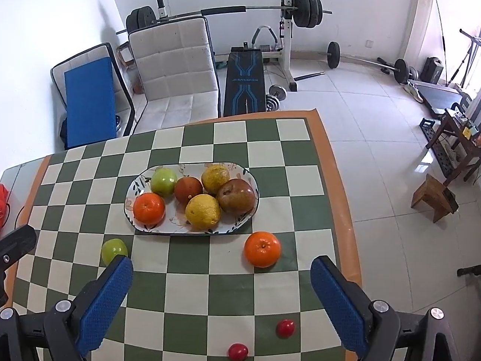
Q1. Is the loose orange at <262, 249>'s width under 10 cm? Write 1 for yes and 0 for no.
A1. 1

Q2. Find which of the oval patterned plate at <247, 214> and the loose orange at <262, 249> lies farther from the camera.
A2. oval patterned plate

